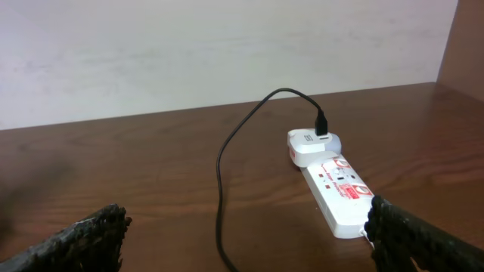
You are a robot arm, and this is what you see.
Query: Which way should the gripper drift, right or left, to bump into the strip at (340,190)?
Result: right
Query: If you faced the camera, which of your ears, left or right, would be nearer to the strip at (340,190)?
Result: left
